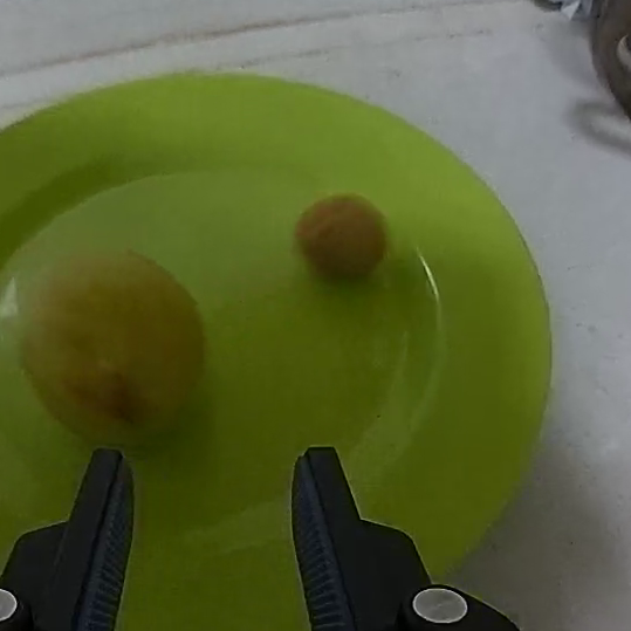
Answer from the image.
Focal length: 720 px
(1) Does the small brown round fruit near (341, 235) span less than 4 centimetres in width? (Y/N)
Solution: Y
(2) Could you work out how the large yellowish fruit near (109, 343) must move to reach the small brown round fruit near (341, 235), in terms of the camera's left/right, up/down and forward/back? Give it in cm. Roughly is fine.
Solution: right 7, up 3 and forward 4
